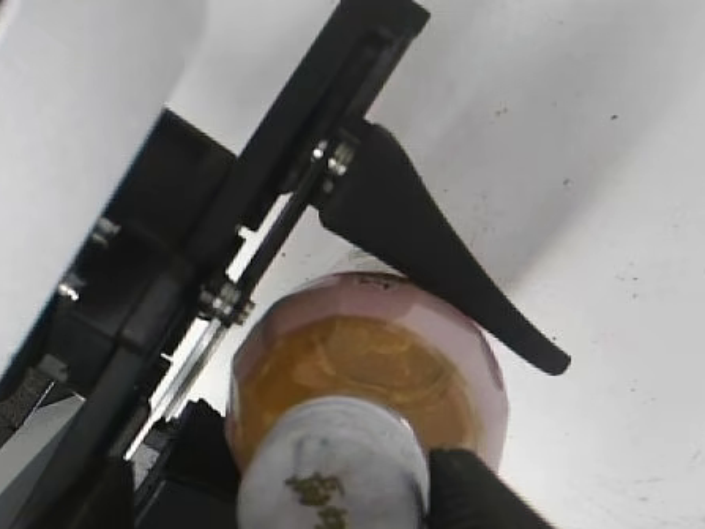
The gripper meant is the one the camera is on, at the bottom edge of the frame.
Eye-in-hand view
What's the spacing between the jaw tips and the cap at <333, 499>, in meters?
The cap at <333, 499> is 0.008 m away.
